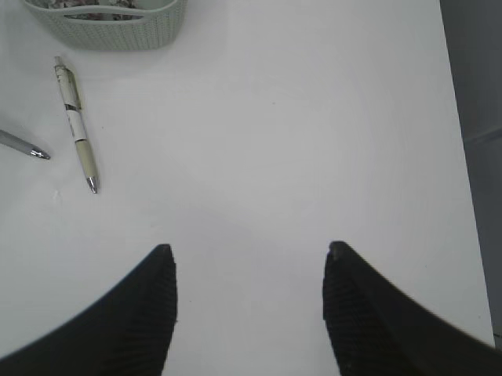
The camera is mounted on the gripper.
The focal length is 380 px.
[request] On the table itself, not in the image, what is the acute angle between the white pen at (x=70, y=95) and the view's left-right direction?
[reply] approx. 73°
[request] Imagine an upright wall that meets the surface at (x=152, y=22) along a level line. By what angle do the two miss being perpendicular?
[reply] approx. 81°
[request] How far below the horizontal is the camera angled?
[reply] approx. 79°
